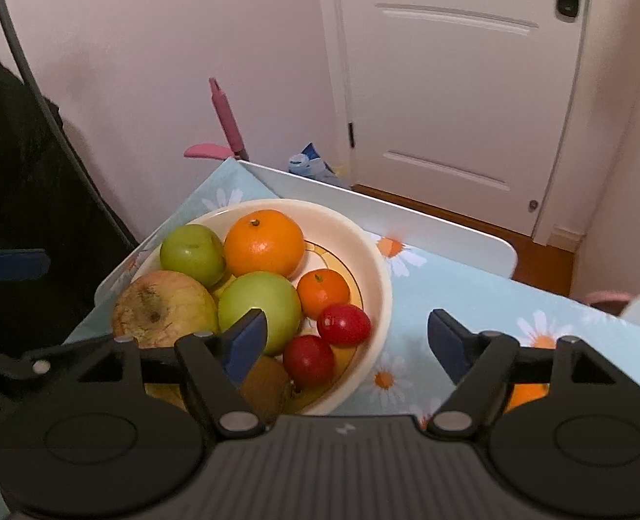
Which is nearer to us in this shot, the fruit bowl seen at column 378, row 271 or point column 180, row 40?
fruit bowl seen at column 378, row 271
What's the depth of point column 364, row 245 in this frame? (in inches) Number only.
10.4
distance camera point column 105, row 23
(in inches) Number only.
20.1
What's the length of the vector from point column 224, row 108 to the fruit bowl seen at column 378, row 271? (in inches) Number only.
13.5
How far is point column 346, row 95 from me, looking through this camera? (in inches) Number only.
49.0
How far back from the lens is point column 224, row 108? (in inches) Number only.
17.8
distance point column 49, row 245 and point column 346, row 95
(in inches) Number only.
43.9
